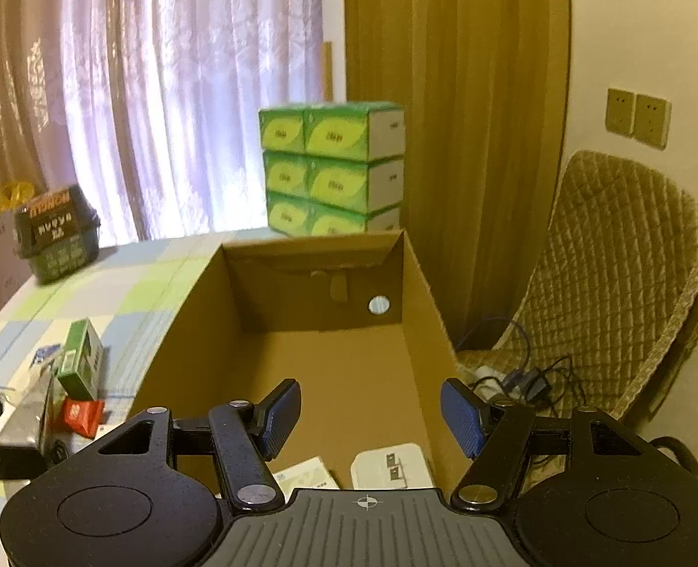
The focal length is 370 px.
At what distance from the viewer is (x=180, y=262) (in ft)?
2.20

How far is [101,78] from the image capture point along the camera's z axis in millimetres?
1170

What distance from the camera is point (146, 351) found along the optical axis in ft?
1.49

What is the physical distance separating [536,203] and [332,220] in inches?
20.69

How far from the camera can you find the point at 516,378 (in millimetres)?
717

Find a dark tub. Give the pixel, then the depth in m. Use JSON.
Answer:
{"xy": [58, 234], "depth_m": 0.599}

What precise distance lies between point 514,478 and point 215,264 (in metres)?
0.38

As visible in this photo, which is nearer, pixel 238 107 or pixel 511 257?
pixel 511 257

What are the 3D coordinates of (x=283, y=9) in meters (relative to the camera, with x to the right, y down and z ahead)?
(-0.269, -1.080, 1.190)

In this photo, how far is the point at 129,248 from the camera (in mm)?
741

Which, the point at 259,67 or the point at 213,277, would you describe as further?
the point at 259,67

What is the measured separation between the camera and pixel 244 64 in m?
1.30

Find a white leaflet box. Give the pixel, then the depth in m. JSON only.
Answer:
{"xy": [305, 473], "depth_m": 0.277}

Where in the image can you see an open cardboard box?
[423, 299]

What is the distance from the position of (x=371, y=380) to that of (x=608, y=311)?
473 millimetres

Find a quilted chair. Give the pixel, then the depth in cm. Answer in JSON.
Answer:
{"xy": [620, 289], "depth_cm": 53.6}

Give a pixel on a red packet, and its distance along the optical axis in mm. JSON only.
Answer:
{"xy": [80, 415], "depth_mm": 332}

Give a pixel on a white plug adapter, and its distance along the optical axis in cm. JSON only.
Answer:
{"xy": [393, 466], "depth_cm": 27.1}

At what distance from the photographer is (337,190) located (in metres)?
0.59

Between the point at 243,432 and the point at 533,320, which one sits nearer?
the point at 243,432

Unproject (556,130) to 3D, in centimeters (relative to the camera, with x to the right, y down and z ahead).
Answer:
(47.3, -35.7, 72.9)

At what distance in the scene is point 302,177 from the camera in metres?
0.64

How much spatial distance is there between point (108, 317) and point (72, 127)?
1.35 meters
